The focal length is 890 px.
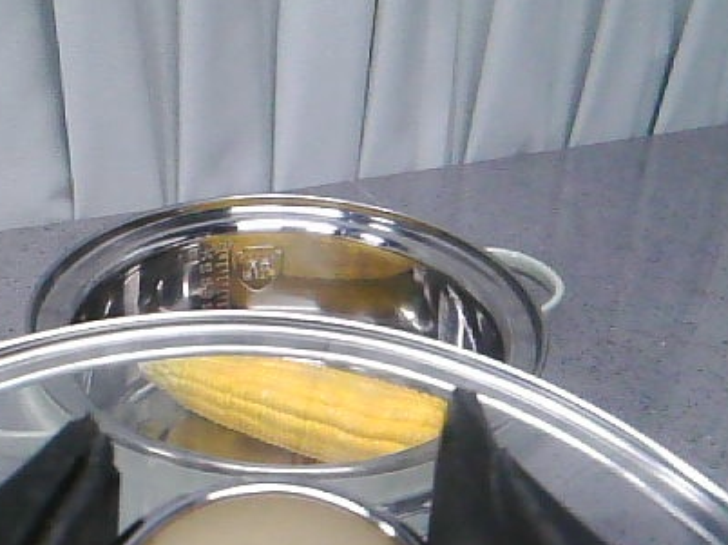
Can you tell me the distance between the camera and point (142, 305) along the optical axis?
447 millimetres

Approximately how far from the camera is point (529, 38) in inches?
35.73

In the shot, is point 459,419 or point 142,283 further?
point 142,283

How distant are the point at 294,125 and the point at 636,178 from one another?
36.3cm

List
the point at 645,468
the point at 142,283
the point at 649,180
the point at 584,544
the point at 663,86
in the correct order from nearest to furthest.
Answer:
1. the point at 584,544
2. the point at 645,468
3. the point at 142,283
4. the point at 649,180
5. the point at 663,86

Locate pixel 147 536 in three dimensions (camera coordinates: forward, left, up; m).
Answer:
(0.098, 0.024, -0.030)

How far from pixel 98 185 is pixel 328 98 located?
0.744 feet

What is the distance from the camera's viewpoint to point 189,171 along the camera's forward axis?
79.4 cm

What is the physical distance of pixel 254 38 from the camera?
77.4 centimetres

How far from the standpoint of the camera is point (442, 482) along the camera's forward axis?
12.1 cm

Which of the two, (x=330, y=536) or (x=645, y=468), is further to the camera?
(x=645, y=468)

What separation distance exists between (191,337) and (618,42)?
0.86m

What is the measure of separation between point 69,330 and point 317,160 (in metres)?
0.68

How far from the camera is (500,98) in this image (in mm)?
929

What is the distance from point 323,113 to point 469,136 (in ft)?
0.59

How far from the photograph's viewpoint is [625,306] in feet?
2.31

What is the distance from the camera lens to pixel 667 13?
983mm

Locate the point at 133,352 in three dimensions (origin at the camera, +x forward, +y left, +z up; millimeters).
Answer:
(203, 54, -19)

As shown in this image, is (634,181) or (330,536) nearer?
(330,536)

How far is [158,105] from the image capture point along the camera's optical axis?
2.459ft

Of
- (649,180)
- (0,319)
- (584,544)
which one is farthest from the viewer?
(649,180)

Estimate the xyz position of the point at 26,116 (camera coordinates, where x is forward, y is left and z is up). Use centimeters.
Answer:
(69.7, 27.0, 12.5)

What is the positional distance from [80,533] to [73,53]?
64.9 centimetres
